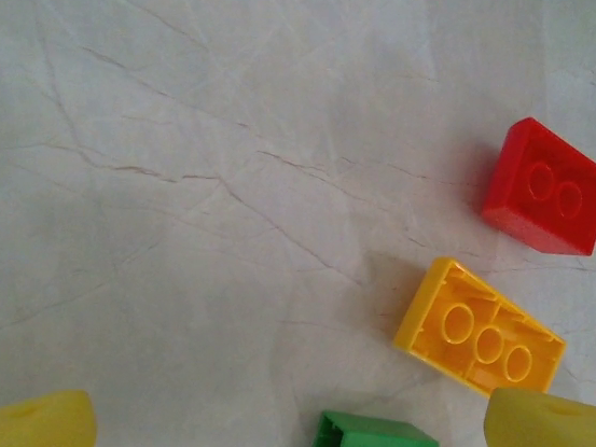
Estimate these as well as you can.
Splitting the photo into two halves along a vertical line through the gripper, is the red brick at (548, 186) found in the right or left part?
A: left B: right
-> B
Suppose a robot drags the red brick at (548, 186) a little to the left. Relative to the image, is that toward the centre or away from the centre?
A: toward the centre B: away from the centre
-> A
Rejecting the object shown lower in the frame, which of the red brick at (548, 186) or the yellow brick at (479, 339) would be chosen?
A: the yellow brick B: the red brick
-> B
